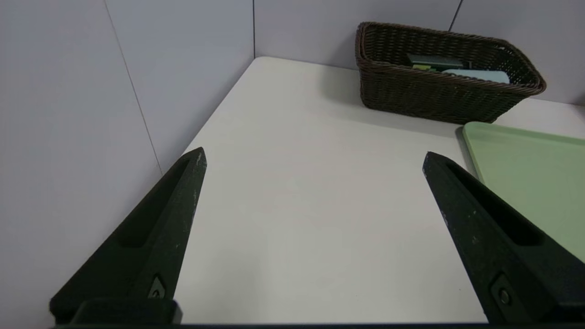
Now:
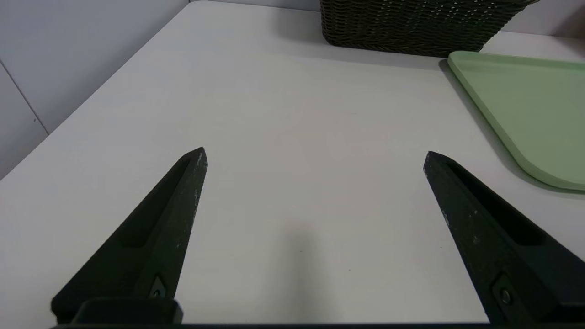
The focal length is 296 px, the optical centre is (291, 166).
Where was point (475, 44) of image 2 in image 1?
[488, 117]
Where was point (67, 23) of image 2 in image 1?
[181, 97]
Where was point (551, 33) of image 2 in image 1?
[572, 101]
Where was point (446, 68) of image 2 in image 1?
[460, 135]
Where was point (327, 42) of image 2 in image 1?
[363, 104]
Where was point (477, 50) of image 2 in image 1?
[490, 122]
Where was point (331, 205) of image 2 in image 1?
[349, 247]
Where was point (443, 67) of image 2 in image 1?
[457, 134]
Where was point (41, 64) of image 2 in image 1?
[165, 127]
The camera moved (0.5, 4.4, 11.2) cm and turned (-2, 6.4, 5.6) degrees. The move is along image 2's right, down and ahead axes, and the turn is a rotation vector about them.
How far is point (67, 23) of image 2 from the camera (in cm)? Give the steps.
Same point in image 1: (181, 97)
Lens distortion: small
With the camera's turn undone = (181, 97) rotated by (2, -6.4, -5.6) degrees = (133, 96)
Parallax in y = 96 − 23 = 73 px
Pixels from centre = 96 − 166 = -70 px
Depth = (focal length × move down − pixels from centre × move ahead) / parallax = (296 × 4.4 − (-70) × 11.2) / 73 = (1302.4 − (-784)) / 73 = 2086.4 / 73 = 28.6 cm
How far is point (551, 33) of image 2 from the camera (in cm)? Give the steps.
Same point in image 1: (572, 101)
Lens distortion: small
With the camera's turn undone = (572, 101) rotated by (2, -6.4, -5.6) degrees = (510, 73)
Parallax in x = 510 − 551 = -41 px
Pixels from centre = 510 − 291 = 219 px
Depth = (focal length × move right − pixels from centre × move ahead) / parallax = (296 × 0.5 − 219 × 11.2) / (-41) = (148 − 2452.8) / (-41) = -2304.8 / (-41) = 56.2 cm
